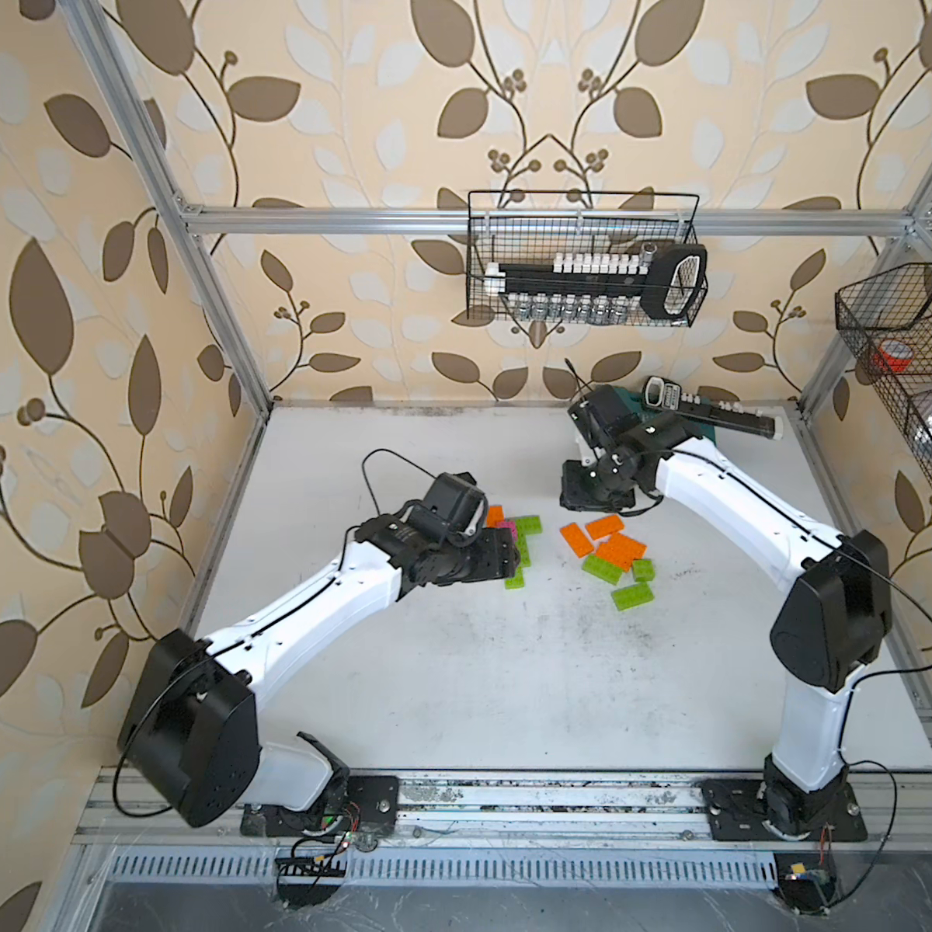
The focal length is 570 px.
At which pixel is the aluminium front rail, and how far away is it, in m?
(621, 811), 0.767 m
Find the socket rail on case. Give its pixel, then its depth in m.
(659, 393), 1.161 m
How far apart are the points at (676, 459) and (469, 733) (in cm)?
50.9
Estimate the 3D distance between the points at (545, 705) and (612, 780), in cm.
13.1
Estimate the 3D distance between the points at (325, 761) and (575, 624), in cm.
43.0
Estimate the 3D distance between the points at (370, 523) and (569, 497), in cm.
29.1
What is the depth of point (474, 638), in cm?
91.1
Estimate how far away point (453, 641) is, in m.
0.91
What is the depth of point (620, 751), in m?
0.81
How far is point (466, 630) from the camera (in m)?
0.92
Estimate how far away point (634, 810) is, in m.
0.77
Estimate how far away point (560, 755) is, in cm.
80.4
